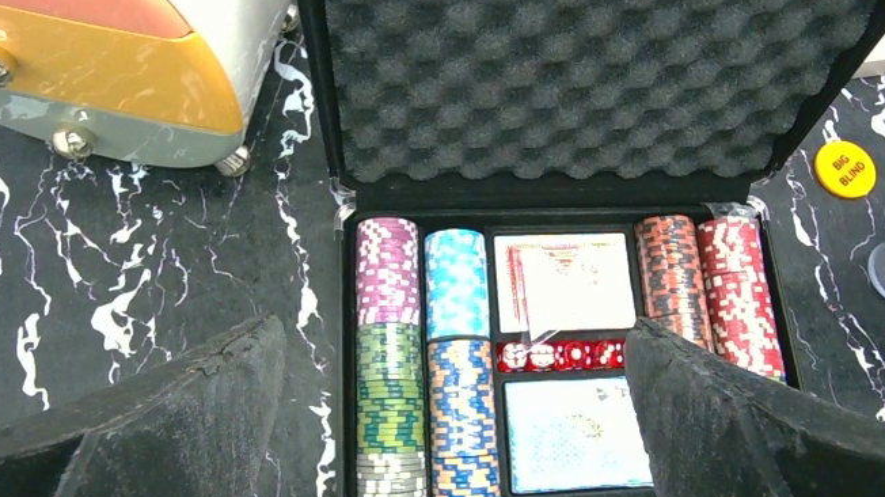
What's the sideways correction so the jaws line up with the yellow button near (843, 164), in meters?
Right by 0.303 meters

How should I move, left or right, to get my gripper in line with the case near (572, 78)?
Right

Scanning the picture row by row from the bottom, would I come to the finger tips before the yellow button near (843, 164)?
Yes

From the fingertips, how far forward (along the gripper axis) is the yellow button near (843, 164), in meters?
0.270 meters

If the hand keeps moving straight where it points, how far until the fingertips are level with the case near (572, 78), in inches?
8.0 inches

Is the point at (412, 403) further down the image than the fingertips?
Yes

